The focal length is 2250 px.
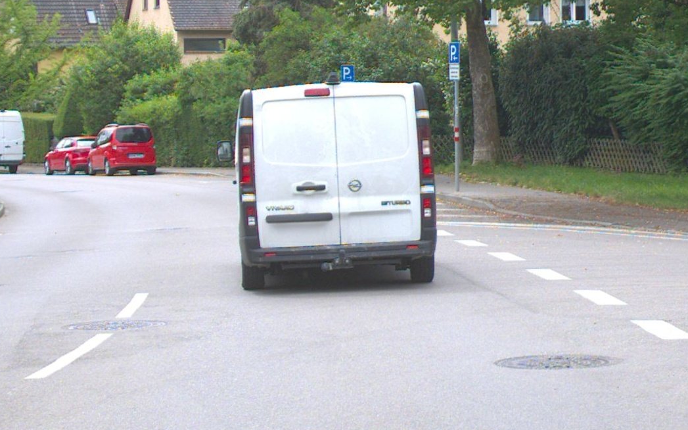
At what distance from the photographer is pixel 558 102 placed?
54198mm

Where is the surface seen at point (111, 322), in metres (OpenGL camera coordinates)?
(-1.88, -0.86, -18.33)

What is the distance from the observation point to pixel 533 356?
594 inches

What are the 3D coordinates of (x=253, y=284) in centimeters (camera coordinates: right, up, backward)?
(-89, -68, -2237)

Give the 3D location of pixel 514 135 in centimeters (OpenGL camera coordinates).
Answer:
(402, 188, -5298)

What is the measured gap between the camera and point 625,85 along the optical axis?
5208 centimetres

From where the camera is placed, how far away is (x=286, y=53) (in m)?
69.8

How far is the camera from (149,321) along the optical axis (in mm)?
18180

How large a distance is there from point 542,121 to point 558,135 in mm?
739

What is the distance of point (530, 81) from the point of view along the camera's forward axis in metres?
55.1

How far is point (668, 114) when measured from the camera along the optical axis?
162ft

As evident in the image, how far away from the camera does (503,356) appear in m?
15.2

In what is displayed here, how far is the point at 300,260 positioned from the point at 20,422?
7.84 meters

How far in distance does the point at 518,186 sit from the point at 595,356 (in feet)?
102

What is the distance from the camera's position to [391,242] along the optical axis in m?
20.3

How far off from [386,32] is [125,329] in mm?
48119

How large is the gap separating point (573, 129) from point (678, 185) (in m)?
12.5
